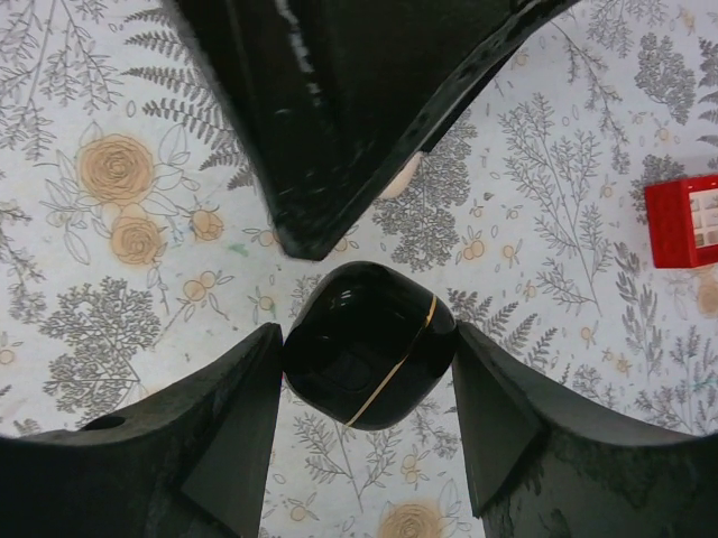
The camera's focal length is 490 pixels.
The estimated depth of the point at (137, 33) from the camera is 11 inches.
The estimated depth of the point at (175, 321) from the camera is 11 inches.
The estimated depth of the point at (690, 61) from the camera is 15 inches.
